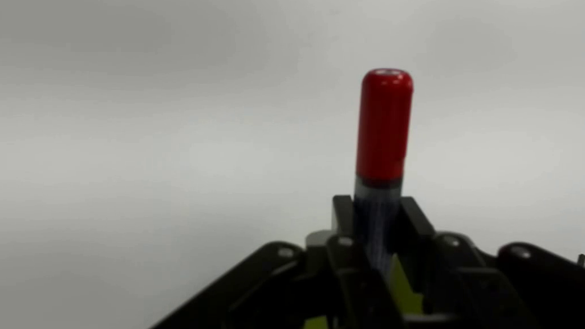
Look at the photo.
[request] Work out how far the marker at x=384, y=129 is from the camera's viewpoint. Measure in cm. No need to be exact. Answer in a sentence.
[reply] Along the camera's viewing axis, the marker at x=384, y=129 is 14 centimetres out.
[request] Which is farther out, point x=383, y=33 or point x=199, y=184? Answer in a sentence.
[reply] Comparing how far point x=383, y=33 and point x=199, y=184 are from the camera, the farther is point x=383, y=33.
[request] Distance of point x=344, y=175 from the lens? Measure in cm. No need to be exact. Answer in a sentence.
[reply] As far as I can tell, point x=344, y=175 is 31 centimetres from the camera.
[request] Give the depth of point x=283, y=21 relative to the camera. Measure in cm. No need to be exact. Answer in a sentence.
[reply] Point x=283, y=21 is at a depth of 31 centimetres.
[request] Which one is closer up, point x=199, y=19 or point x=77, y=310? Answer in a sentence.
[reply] Comparing how far point x=199, y=19 and point x=77, y=310 are from the camera, the nearer is point x=77, y=310.
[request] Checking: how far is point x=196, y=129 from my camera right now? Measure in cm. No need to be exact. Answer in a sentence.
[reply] Point x=196, y=129 sits 28 centimetres from the camera.
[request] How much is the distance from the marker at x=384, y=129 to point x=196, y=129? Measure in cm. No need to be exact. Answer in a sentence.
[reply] Measured point to point, the marker at x=384, y=129 and point x=196, y=129 are 16 centimetres apart.
